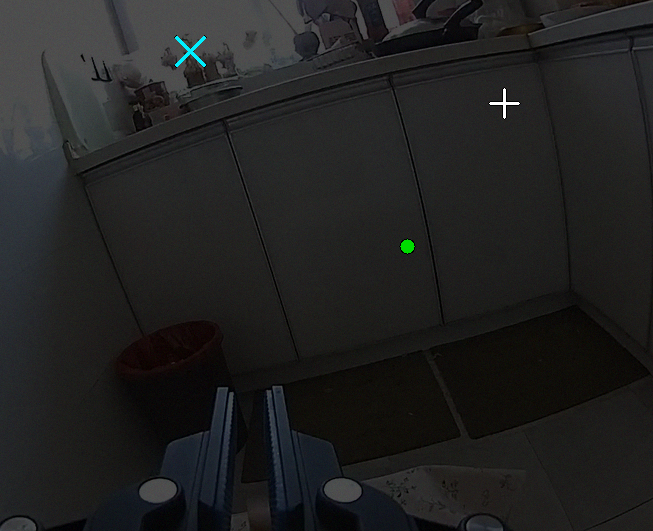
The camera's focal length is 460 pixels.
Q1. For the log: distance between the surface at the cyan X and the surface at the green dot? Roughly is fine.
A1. 1.07 m.

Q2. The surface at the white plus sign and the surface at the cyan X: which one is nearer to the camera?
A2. The surface at the white plus sign.

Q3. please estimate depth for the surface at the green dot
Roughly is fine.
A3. 1.13 m.

